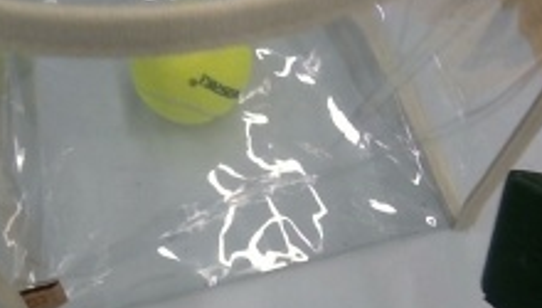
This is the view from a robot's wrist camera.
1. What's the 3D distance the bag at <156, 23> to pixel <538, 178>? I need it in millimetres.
65
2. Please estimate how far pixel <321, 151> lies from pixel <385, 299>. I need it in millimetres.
92
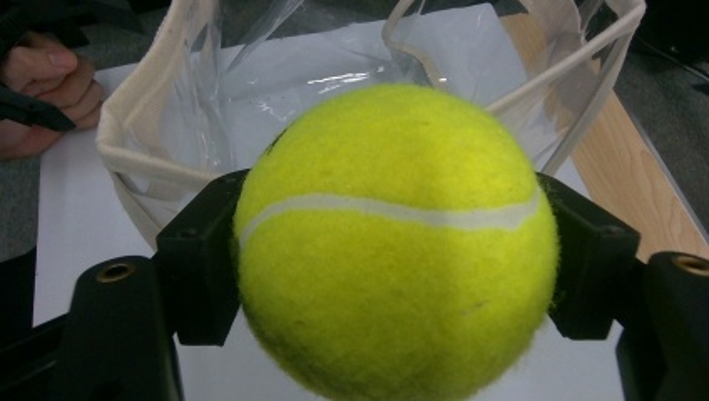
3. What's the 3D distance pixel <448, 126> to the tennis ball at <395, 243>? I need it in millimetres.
26
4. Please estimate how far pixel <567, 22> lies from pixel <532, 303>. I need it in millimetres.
215
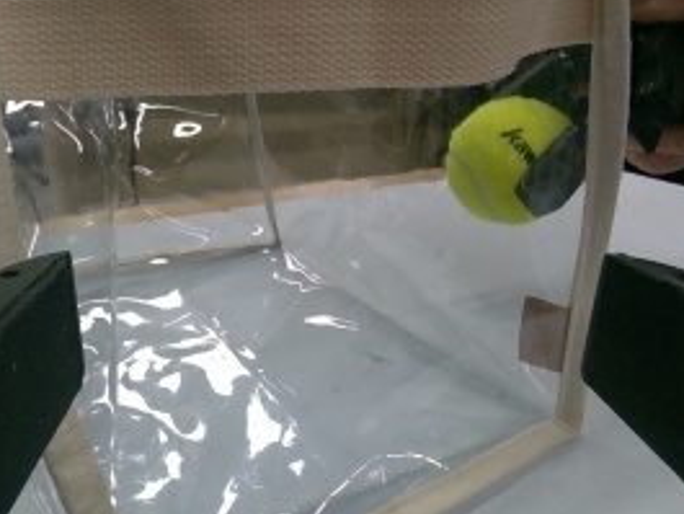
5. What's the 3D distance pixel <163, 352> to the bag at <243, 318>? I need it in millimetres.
55
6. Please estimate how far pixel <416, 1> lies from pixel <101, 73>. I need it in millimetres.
79
